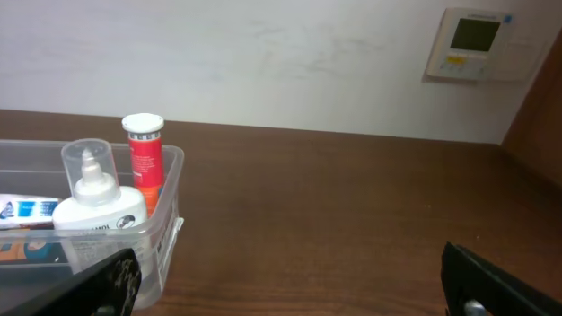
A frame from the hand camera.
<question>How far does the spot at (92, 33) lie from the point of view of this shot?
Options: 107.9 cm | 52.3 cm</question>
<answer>52.3 cm</answer>
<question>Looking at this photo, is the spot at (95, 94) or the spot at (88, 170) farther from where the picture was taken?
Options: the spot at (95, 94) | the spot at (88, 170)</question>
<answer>the spot at (95, 94)</answer>
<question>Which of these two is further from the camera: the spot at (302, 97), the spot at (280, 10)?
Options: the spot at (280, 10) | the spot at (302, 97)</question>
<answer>the spot at (302, 97)</answer>
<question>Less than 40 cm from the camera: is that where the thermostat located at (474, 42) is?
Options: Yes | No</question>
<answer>No</answer>
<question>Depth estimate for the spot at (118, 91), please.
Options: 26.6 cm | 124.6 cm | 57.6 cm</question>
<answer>57.6 cm</answer>
